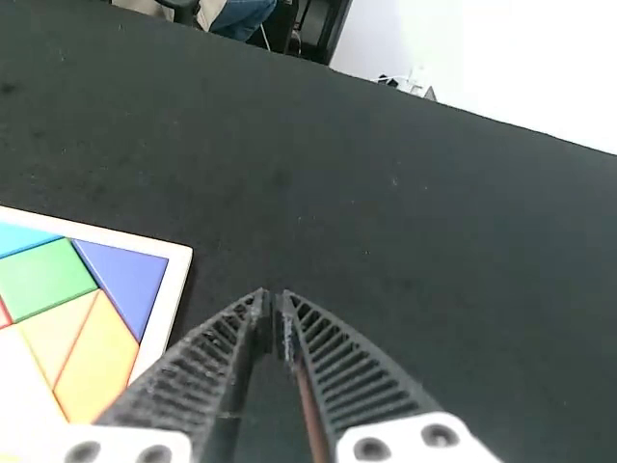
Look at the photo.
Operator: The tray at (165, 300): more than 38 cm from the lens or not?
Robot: No.
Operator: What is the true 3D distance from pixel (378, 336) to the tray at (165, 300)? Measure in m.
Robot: 0.111 m.
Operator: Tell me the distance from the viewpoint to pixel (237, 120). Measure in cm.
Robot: 31.7 cm.
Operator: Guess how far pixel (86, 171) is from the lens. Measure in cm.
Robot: 25.2 cm.
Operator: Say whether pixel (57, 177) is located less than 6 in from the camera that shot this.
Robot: No.
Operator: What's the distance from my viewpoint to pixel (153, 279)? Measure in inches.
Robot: 8.5 in.
